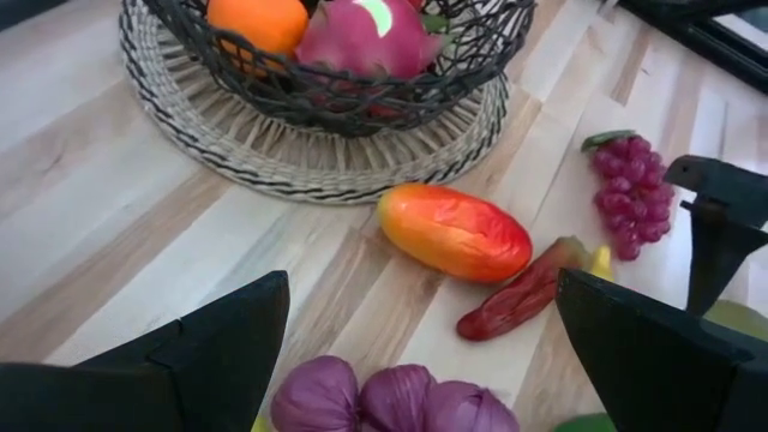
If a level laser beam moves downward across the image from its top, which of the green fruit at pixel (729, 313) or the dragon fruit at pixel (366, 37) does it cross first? the dragon fruit
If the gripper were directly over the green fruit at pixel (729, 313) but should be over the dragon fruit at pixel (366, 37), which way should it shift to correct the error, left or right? left
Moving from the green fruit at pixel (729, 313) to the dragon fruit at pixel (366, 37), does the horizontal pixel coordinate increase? no
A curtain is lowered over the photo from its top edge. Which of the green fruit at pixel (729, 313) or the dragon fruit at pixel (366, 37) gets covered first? the dragon fruit
